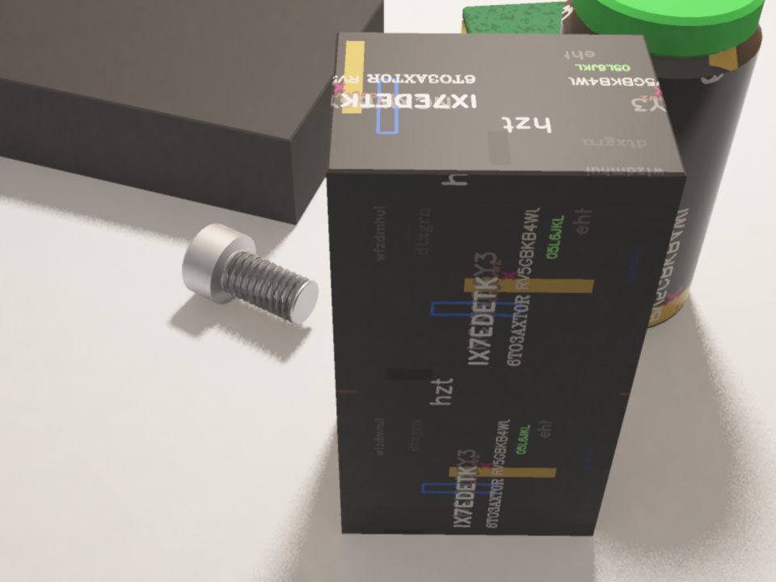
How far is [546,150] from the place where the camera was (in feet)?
0.871

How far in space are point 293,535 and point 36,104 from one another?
243 millimetres

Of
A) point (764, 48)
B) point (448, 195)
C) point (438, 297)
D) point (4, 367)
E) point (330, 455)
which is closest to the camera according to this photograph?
point (448, 195)

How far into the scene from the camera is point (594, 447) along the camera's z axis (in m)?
0.337

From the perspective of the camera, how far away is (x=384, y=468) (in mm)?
346

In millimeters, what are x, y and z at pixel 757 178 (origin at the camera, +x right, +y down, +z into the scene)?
(179, -55, 516)

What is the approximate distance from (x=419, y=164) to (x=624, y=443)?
18.6 cm

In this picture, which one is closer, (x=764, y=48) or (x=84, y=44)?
(x=84, y=44)

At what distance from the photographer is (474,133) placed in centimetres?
27.0

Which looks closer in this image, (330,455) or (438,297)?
(438,297)

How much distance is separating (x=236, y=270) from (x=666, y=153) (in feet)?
0.713

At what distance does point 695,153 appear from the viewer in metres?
0.374

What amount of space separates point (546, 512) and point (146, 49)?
11.39 inches

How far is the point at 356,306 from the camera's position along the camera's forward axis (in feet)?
0.960

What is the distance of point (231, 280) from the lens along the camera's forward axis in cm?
43.7

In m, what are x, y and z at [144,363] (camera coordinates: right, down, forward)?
(-0.098, 0.029, 0.430)

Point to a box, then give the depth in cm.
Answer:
(491, 272), 28.3 cm

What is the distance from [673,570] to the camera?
1.198ft
